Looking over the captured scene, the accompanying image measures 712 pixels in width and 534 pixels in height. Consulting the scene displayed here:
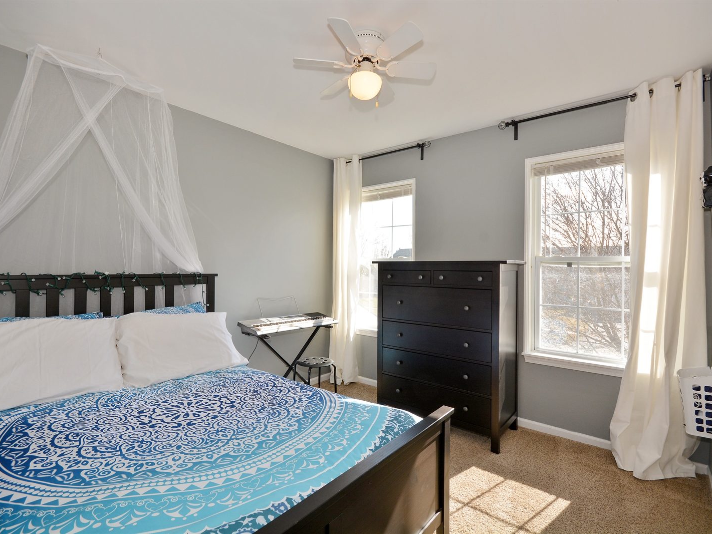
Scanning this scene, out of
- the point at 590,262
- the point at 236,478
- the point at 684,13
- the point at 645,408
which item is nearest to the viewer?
the point at 236,478

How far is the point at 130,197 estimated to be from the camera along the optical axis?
7.85 feet

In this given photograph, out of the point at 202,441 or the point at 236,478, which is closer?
the point at 236,478

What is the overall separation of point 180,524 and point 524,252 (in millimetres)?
2922

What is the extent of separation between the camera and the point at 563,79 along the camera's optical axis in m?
2.47

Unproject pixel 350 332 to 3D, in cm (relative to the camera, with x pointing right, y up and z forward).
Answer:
(-5, -71, 406)

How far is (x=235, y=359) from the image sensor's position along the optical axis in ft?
7.82

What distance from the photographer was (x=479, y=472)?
2.42m

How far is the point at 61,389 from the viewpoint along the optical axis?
1766 millimetres

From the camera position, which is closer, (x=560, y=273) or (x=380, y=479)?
(x=380, y=479)

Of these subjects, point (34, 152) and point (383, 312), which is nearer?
point (34, 152)

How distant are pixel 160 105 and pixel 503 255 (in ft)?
9.32

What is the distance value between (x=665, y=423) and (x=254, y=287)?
321 centimetres

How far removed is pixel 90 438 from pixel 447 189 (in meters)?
3.18

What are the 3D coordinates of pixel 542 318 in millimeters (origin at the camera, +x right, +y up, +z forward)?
(1527, -419, 3075)

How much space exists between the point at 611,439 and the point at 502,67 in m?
2.57

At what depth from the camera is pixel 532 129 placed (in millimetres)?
3083

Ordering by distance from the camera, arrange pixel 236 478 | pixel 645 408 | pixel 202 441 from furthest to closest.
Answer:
pixel 645 408
pixel 202 441
pixel 236 478

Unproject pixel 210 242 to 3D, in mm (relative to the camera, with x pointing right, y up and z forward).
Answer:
(-1245, 209, 3222)

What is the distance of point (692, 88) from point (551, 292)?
1571 mm

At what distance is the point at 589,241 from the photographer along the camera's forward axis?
2.87 meters

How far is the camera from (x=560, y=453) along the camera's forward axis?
2659mm

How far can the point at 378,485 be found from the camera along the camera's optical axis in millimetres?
1195
